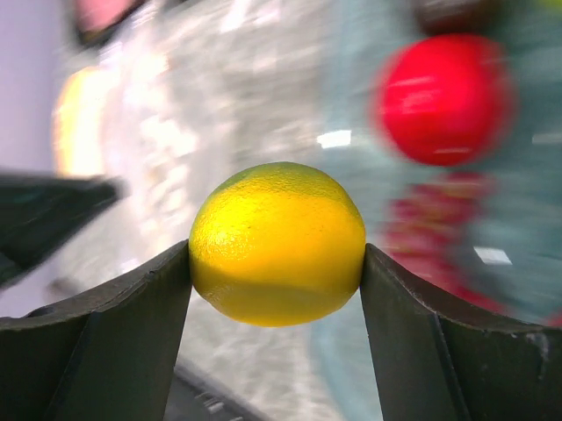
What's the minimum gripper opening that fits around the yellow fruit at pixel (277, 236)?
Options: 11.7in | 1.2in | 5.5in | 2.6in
2.6in
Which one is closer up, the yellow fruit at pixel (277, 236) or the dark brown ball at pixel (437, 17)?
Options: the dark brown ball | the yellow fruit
the yellow fruit
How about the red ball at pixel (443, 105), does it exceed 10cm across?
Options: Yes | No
No
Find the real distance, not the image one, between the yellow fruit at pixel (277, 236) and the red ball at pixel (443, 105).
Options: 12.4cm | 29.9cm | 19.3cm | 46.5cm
12.4cm
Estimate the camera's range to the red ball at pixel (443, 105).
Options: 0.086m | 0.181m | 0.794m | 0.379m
0.181m
